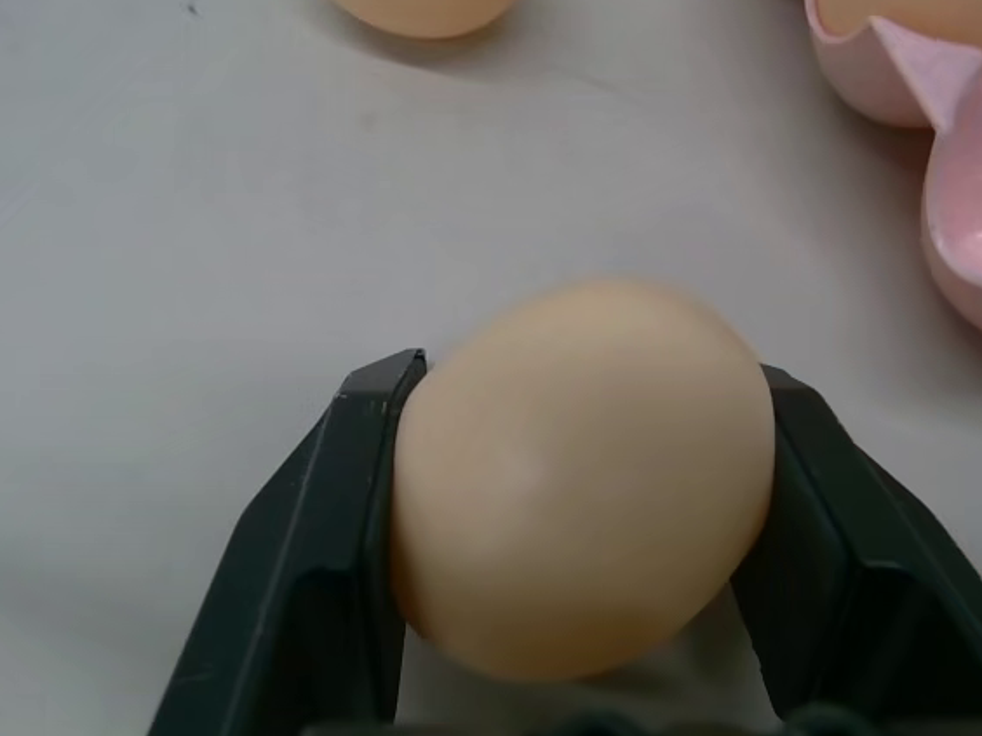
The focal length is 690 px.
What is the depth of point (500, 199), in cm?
11.7
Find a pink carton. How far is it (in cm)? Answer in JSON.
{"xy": [902, 79], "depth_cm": 9.5}
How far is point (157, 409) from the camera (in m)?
0.096
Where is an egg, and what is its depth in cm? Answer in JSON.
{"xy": [585, 453], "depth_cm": 6.4}
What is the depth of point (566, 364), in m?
0.067
